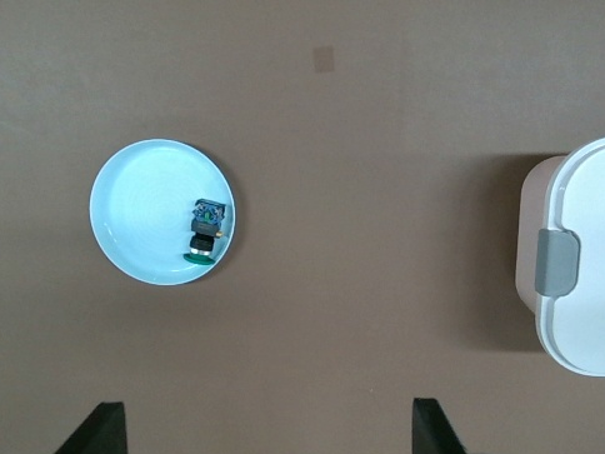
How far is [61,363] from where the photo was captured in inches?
26.16

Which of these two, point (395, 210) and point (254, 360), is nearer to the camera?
point (395, 210)

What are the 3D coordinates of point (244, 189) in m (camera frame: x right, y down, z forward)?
(-0.073, -0.047, 0.613)

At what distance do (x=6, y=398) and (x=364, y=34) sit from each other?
68.7 cm

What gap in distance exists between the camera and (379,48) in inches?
22.69

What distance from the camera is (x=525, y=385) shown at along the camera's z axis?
64.1cm

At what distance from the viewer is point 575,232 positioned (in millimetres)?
449

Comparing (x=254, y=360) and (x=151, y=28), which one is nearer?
(x=151, y=28)

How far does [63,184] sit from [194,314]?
23.9 centimetres

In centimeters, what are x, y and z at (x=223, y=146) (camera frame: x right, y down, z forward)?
(-9.9, -10.0, 60.5)

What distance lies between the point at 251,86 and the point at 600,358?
0.478 meters

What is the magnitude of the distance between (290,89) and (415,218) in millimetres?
222

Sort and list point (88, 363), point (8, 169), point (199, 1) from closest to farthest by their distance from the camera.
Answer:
point (199, 1), point (8, 169), point (88, 363)

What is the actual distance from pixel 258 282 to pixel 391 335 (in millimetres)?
189

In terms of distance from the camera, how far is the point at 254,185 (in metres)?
0.611

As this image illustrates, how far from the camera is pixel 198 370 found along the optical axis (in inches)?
25.89

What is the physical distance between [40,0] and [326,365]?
0.583 meters

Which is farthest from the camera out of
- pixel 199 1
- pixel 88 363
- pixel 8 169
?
pixel 88 363

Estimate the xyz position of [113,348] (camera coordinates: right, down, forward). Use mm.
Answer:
(-258, 165, 657)

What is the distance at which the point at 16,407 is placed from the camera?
67.9 cm

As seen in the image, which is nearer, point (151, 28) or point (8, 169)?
point (151, 28)

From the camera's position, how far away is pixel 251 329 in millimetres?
644

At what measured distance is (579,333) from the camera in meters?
0.465
